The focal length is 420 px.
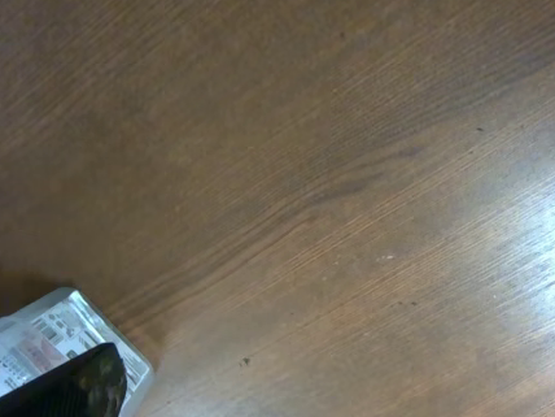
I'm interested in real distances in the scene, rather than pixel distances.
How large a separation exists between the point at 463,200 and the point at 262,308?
0.19 metres

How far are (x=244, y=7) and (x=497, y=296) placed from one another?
0.972 feet

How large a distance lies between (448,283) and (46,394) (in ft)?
1.01

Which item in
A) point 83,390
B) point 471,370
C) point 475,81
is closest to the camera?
point 83,390

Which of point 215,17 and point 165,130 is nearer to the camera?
point 215,17

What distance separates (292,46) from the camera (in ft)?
1.00

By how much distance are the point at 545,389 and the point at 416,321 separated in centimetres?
13.0

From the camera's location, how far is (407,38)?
0.29 meters

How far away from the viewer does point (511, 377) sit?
0.34 meters

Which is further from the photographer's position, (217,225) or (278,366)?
(278,366)

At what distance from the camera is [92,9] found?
32.2 centimetres

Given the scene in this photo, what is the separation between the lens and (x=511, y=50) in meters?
0.28

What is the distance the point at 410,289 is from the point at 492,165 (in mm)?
116

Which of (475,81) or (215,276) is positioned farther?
(215,276)

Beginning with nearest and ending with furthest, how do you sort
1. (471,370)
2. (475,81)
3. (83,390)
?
(83,390) → (475,81) → (471,370)

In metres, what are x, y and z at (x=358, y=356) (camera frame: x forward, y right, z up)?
(0.355, 0.070, -0.127)

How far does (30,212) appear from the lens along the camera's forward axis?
1.206 ft

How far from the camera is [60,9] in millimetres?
326

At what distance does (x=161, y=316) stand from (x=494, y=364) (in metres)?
0.29

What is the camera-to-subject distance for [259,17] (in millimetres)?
305

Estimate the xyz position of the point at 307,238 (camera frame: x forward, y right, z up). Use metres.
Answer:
(0.337, 0.025, -0.024)

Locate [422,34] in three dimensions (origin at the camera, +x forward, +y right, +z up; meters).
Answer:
(0.290, 0.103, 0.124)

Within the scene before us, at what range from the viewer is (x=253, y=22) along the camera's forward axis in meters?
0.31
